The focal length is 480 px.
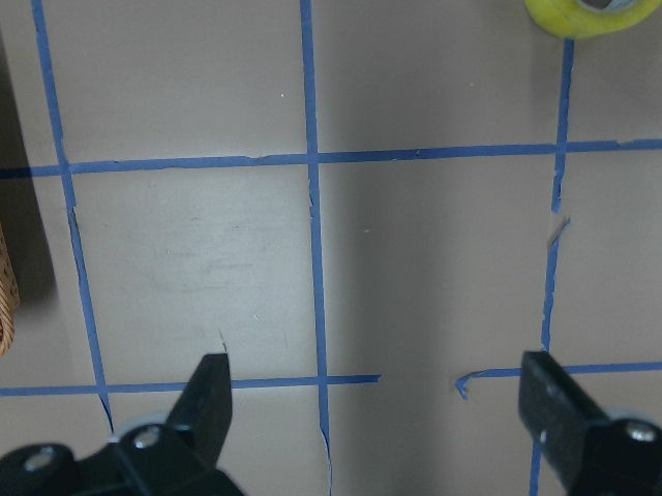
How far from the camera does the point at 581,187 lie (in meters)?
0.47

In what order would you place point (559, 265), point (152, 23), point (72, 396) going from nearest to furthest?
point (152, 23)
point (559, 265)
point (72, 396)

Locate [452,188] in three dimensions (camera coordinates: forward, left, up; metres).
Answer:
(0.468, -0.116, 0.060)

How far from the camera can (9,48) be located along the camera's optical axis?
43.6 cm

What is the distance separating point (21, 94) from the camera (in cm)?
44.6

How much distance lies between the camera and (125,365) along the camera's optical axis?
20.04 inches

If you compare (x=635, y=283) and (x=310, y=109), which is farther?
(x=635, y=283)

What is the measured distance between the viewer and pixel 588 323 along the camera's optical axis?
498 millimetres

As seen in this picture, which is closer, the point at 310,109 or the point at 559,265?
the point at 310,109

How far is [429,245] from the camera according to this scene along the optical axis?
480 millimetres

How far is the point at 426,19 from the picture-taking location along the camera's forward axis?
0.43m

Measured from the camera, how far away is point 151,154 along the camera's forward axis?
45.9cm

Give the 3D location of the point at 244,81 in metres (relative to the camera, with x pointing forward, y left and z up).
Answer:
(0.445, 0.083, 0.157)

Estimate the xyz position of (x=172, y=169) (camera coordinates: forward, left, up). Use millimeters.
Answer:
(463, 156, 77)

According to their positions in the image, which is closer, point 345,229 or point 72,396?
point 345,229

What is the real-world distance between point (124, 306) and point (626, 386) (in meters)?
0.54

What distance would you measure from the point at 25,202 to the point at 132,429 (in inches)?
18.13

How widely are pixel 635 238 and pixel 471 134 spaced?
0.651ft

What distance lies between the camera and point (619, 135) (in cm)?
45.8

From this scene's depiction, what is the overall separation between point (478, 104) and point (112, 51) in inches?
13.46

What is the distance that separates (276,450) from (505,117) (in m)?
0.42

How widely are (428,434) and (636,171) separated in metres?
0.34

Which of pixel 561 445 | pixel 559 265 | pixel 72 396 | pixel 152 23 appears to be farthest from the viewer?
pixel 72 396
